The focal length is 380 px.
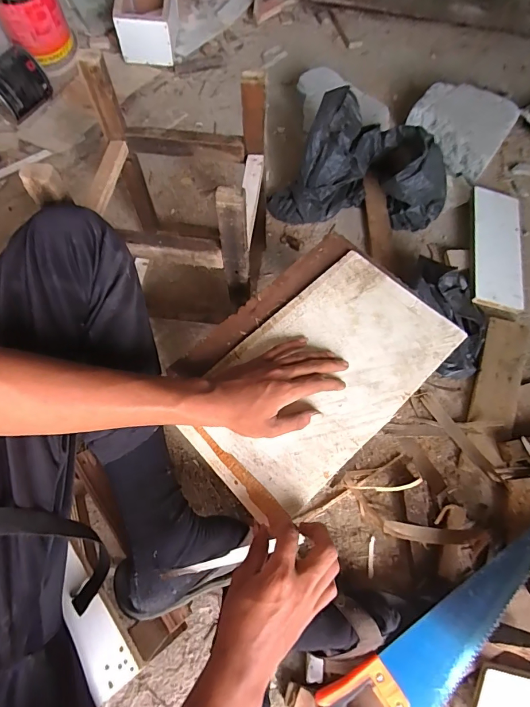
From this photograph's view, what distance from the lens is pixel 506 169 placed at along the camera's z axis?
91.4 cm

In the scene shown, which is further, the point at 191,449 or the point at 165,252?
the point at 191,449

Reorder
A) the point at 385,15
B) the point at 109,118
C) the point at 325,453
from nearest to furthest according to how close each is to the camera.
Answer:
the point at 325,453
the point at 109,118
the point at 385,15

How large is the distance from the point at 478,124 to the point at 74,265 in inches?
34.44

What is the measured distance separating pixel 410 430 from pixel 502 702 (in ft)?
1.256

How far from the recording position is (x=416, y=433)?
2.220ft

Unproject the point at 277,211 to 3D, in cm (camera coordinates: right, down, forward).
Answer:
(2.5, -30.0, 83.3)

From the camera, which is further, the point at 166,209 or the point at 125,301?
the point at 166,209

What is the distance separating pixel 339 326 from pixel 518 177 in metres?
0.723

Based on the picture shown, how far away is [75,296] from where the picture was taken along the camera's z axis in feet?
1.359

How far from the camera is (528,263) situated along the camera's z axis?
0.814 metres

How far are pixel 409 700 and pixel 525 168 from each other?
105.1cm

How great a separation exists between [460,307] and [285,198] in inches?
16.11

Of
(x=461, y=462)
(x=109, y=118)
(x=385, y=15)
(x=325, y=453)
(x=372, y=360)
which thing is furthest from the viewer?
(x=385, y=15)

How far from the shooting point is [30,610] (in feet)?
1.067

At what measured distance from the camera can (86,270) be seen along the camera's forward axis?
41.7 centimetres

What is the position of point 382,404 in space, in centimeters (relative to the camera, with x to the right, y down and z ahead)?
(13.9, 6.2, 46.2)

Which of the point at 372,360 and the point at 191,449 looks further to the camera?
the point at 191,449

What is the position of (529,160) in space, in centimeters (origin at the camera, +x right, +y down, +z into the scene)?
(60.2, -43.9, 92.6)

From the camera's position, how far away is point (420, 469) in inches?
25.69

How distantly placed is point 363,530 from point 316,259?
43.2 centimetres

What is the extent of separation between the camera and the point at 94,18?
1046 mm

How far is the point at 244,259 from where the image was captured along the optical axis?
516 mm
